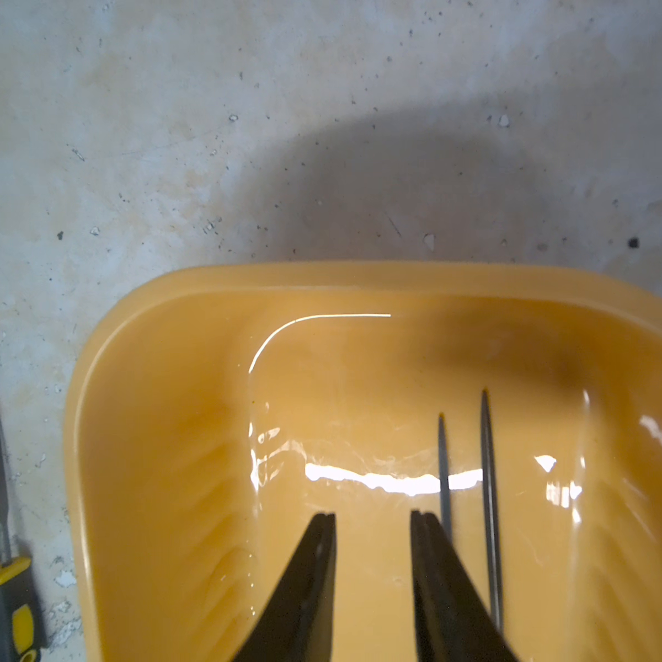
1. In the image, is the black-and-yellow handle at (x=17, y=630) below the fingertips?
Yes.
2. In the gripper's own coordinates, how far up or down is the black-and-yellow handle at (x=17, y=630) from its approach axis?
138 mm down.
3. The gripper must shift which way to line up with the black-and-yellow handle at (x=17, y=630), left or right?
Left.
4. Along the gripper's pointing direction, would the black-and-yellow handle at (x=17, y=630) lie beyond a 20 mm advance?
Yes.
